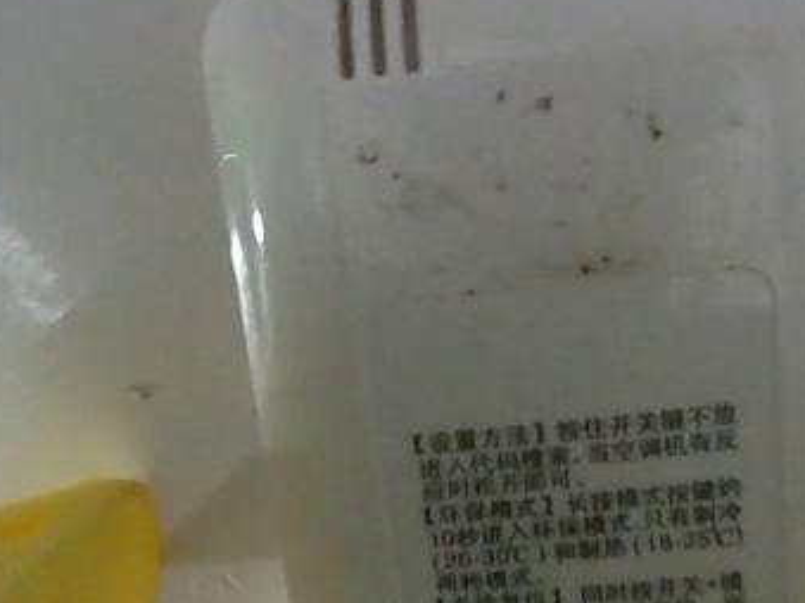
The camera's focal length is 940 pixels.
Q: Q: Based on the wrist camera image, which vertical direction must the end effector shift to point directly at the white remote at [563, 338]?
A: up
